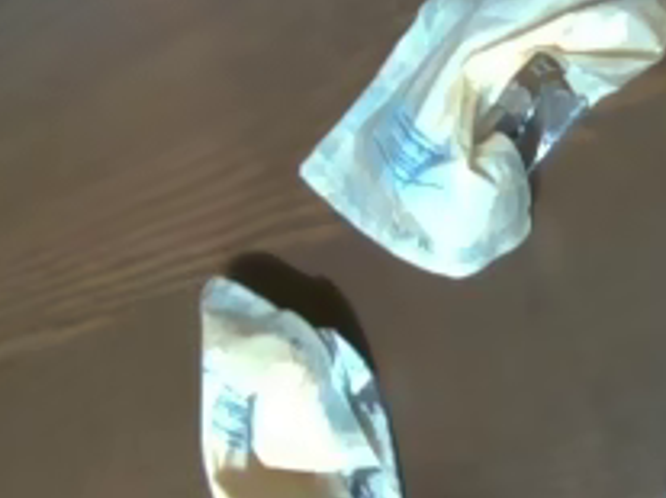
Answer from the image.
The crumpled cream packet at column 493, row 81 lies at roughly 43.9 centimetres from the camera.
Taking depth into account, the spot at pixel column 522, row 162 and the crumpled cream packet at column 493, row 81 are 4.4 centimetres apart.
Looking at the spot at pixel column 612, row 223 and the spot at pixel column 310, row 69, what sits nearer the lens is the spot at pixel column 612, row 223.
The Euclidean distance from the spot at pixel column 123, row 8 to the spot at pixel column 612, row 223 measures 33.0 centimetres.
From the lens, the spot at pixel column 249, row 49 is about 57.4 centimetres away.
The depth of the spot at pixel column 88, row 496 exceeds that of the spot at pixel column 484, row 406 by 12.2 centimetres.
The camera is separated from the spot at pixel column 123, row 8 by 62.8 centimetres.
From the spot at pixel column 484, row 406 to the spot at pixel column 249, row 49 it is 23.5 centimetres.
